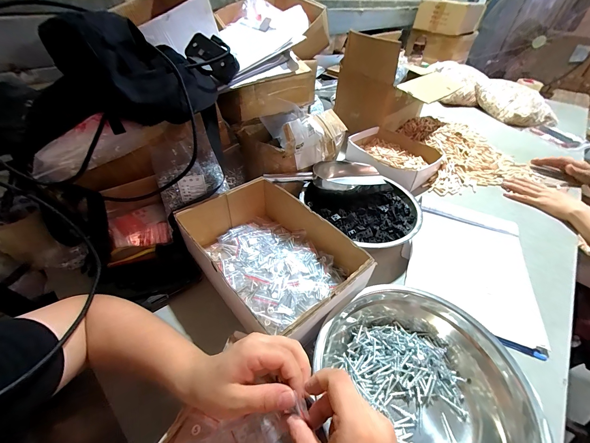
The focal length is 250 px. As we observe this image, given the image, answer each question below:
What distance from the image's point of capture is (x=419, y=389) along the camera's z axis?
0.345 metres

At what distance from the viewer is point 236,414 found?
0.754ft

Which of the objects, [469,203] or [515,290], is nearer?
[515,290]

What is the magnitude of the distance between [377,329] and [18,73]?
772 mm

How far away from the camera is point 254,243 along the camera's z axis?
1.633 feet

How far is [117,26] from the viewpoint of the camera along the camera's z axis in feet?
1.087

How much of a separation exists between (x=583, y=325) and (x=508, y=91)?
93.8 cm

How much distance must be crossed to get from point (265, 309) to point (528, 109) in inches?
49.83

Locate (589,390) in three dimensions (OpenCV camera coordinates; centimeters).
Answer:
(125.0, 71.4, 107.7)

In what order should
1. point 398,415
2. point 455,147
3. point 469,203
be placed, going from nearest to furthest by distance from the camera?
point 398,415 < point 469,203 < point 455,147

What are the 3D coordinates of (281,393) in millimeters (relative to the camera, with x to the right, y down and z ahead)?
(-12, 155, 229)

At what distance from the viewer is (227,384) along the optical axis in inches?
9.24

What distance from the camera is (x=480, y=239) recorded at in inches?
21.68

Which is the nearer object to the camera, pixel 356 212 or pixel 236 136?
pixel 356 212

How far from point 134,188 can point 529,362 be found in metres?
0.705

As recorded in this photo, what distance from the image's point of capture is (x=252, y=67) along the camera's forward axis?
19.19 inches

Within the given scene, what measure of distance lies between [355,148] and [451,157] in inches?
11.48

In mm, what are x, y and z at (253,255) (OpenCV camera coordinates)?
(-78, 63, 471)

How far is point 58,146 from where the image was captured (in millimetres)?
349

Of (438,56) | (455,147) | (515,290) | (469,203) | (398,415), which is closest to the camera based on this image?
(398,415)

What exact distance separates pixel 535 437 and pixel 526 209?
1.842 feet

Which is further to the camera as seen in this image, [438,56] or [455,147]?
[438,56]

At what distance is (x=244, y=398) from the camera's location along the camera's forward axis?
229mm
